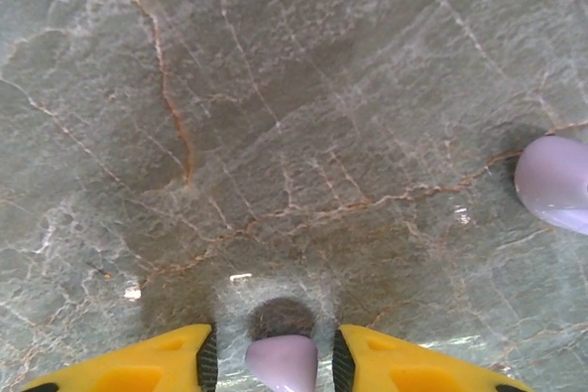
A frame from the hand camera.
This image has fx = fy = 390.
**Could you estimate how far the tiny lilac earbud near (x=283, y=362) is from the fingertips of the gripper?**
about 0.8 cm

